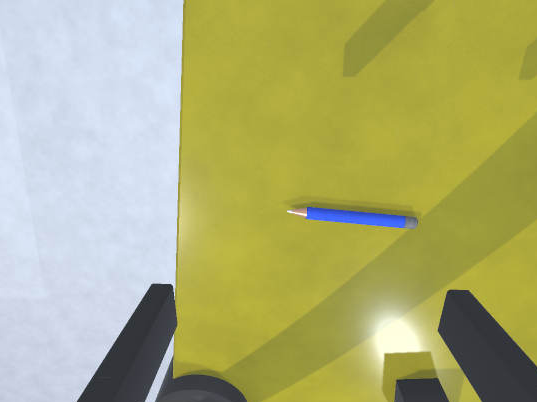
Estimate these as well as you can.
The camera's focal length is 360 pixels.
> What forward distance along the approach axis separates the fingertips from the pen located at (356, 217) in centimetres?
Roughly 13.0 centimetres ahead of the tips.
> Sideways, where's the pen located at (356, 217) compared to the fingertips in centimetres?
Maybe 4.3 centimetres to the right.
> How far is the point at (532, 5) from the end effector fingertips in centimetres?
Estimated at 21.1 centimetres.
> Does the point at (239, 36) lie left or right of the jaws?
I'm going with left.
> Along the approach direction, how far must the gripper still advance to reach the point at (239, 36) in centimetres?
Something like 13.5 centimetres.
